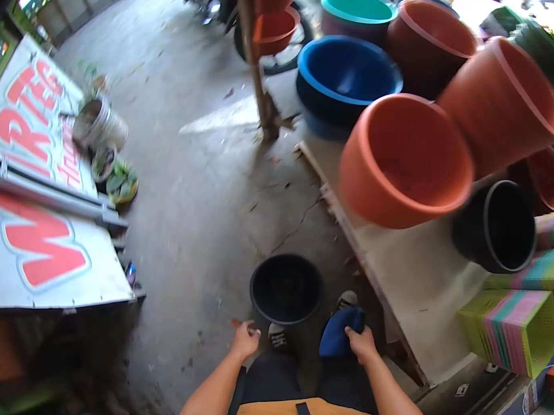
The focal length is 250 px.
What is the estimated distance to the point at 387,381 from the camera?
1.247 ft

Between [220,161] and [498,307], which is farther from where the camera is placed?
[220,161]

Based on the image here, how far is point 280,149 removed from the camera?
1.363 metres

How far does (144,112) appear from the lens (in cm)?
153.7

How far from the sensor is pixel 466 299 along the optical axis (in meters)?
0.699

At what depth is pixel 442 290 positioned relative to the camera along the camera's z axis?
0.728 meters

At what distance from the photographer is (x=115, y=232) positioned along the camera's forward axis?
123.5cm

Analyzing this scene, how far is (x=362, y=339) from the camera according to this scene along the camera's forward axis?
495 mm

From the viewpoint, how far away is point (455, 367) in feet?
2.130

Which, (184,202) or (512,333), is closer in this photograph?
(512,333)

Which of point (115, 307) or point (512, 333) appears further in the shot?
point (115, 307)

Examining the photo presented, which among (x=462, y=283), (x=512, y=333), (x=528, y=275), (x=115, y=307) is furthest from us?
(x=115, y=307)

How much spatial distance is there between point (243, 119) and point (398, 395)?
1546mm

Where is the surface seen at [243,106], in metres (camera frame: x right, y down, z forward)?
(-0.228, -0.642, 1.482)

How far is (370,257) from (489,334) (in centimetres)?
52.2

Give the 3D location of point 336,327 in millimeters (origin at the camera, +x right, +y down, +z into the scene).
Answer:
(147, 314, 576)

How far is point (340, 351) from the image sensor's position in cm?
56.4

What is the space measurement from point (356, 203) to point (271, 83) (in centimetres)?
65.5

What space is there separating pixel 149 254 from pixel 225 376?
108.3cm

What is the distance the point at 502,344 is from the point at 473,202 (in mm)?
486

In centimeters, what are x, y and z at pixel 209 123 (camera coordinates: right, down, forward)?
(-43.8, -52.5, 145.8)

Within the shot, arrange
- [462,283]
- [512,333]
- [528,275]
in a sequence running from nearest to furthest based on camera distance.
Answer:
1. [512,333]
2. [528,275]
3. [462,283]

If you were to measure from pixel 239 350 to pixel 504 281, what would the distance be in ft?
3.012
